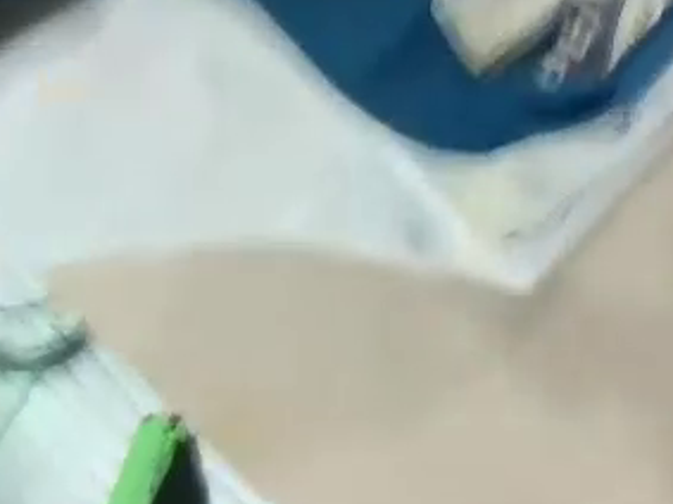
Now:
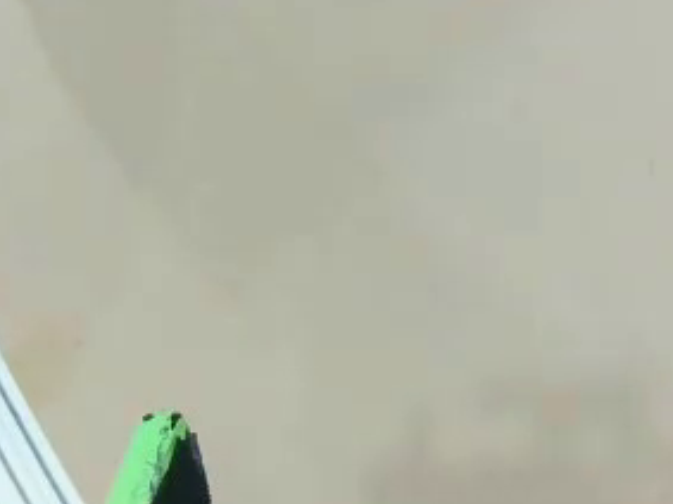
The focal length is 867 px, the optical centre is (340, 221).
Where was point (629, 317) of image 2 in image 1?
out of view
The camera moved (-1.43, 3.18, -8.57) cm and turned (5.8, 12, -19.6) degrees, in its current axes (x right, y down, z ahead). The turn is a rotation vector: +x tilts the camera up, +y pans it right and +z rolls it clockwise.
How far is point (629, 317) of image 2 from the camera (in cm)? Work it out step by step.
In image 1: out of view, so can't triangulate
Depth ≈ 47.0 cm
